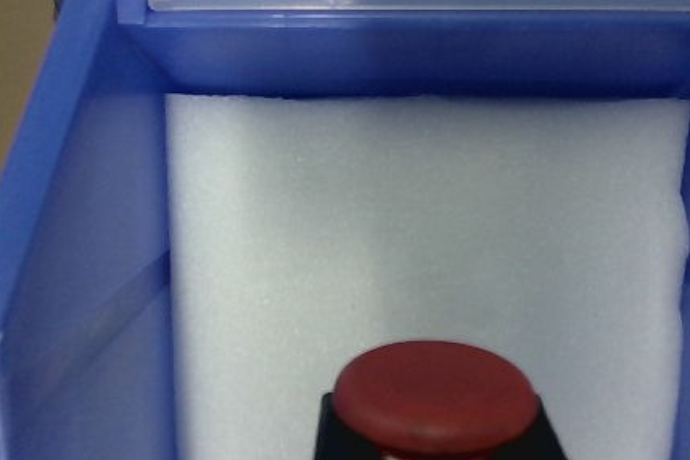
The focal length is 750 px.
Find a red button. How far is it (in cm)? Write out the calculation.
Pixel: (435, 402)
Endpoints: (333, 402), (536, 402)
Size in the image = 536 - 333 = 203 px
Physical size ≈ 3.7 cm
Distance = focal length * physical size / size in the image = 750 * 3.7 / 203 = 13.7 cm
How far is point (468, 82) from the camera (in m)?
0.23
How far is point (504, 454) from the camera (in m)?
0.12
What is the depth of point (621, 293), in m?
0.25
